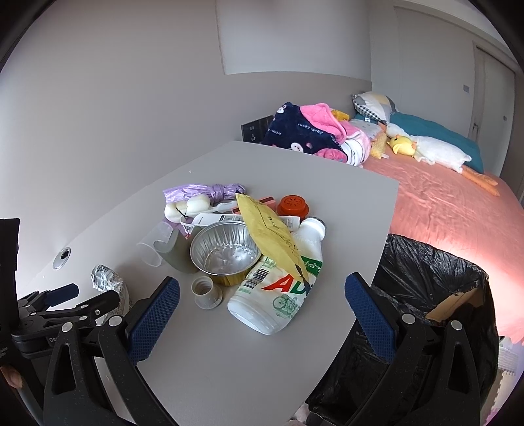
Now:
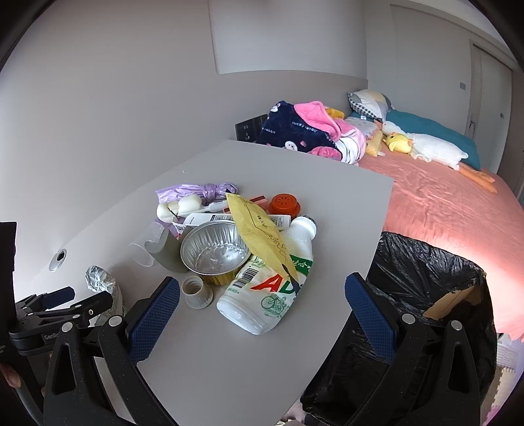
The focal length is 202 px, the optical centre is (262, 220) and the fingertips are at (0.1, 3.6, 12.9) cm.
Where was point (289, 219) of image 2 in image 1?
[298, 220]
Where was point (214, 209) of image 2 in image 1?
[222, 210]
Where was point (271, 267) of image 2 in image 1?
[282, 267]
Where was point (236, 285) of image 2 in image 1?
[247, 285]
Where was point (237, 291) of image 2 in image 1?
[249, 291]
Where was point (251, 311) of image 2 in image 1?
[263, 311]
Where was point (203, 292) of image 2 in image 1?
[213, 292]
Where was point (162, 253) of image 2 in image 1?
[172, 253]
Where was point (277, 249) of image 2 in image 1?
[290, 250]
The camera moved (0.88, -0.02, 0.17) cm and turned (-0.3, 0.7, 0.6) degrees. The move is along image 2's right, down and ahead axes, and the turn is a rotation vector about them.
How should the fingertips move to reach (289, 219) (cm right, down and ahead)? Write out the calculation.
Same point in image 1: (298, 220)
Lens distortion: small
Without the rotation = (298, 220) rotated by (0.3, -0.7, -0.6) degrees = (295, 219)
Shift in x = 295 - 289 = 6 px, too small to triangulate
Depth ~ 24.9 cm
Right of the camera = (x - centre x) * depth / focal length = (289 - 262) * 24.9 / 202 = 3.3 cm
Down from the camera = (y - centre y) * depth / focal length = (219 - 220) * 24.9 / 202 = -0.1 cm
From the fingertips = (right, down, depth) - fingertips = (3.3, -0.1, 24.9) - (0.1, 3.6, 12.9) = (3.2, -3.7, 12.0) cm
Would closing now pinch that exact spot? no
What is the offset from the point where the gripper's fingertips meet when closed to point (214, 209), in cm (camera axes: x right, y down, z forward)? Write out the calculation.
Same point in image 1: (222, 210)
Lens distortion: small
Without the rotation = (222, 210) rotated by (0.3, -0.7, -0.6) degrees = (219, 209)
Shift in x = 219 - 214 = 5 px, too small to triangulate
Depth ~ 29.2 cm
Right of the camera ~ -7.2 cm
Down from the camera ~ -1.6 cm
From the fingertips = (right, down, depth) - fingertips = (-7.2, -1.6, 29.2) - (0.1, 3.6, 12.9) = (-7.3, -5.2, 16.3) cm
Would closing now pinch that exact spot? no
